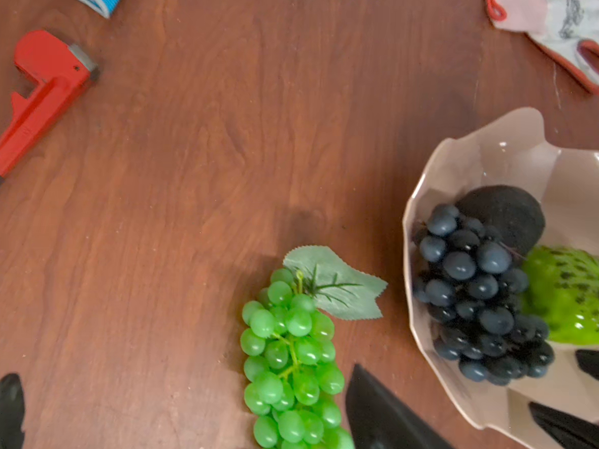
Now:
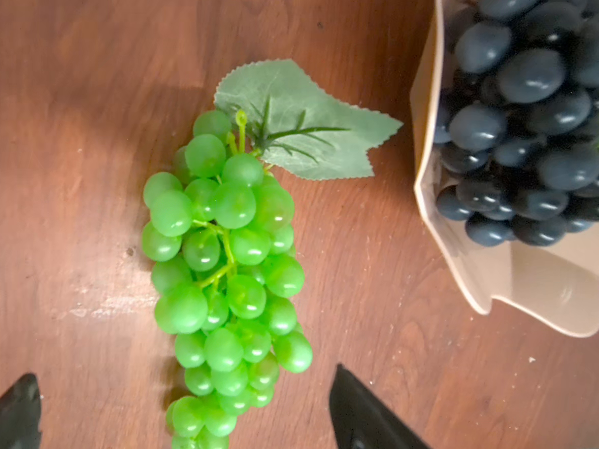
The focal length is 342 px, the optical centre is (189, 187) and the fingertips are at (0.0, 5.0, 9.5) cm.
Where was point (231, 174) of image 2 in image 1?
[295, 304]
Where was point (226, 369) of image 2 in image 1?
[294, 439]
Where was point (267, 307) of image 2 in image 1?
[320, 400]
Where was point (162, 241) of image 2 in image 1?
[254, 341]
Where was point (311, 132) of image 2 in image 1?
[342, 286]
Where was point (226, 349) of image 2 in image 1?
[294, 425]
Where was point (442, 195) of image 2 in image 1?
[436, 341]
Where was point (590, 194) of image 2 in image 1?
[519, 339]
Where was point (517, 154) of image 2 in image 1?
[468, 311]
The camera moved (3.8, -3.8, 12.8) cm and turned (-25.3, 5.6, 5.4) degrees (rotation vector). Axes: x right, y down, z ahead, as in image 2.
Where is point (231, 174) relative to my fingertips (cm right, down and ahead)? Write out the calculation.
In image 1: (295, 304)
Lens distortion: small, but non-square pixels can throw off triangulation
Depth ≈ 14.7 cm
Right of the camera = (x − centre x) × depth ÷ focal length = (231 − 189) × 14.7 ÷ 342 = 1.8 cm
Down from the camera = (y − centre y) × depth ÷ focal length = (174 − 187) × 14.7 ÷ 342 = -0.6 cm
From the fingertips = (right, down, depth) − fingertips = (1.8, -0.6, 14.7) − (0.0, 5.0, 9.5) = (1.8, -5.6, 5.2) cm
Is that point where the fingertips would close? no
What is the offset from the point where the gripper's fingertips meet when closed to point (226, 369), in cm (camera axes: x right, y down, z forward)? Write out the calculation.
In image 1: (294, 439)
Lens distortion: small
Without the rotation = (294, 439) rotated by (25.3, -5.6, -5.4) degrees = (255, 244)
Parallax in y = 244 − 369 = -125 px
Pixels from centre = 244 − 187 = 57 px
Depth = (focal length × move down − pixels from centre × move ahead) ÷ parallax = (342 × (-3.8) − 57 × 12.8) ÷ (-125) = (-1299.6 − 729.6) ÷ (-125) = -2029.2 ÷ (-125) = 16.2 cm
Right of the camera ≈ 1.8 cm
Down from the camera ≈ 8.0 cm
From the fingertips = (right, down, depth) − fingertips = (1.8, 8.0, 16.2) − (0.0, 5.0, 9.5) = (1.8, 3.0, 6.7) cm
Is that point where the fingertips would close? no
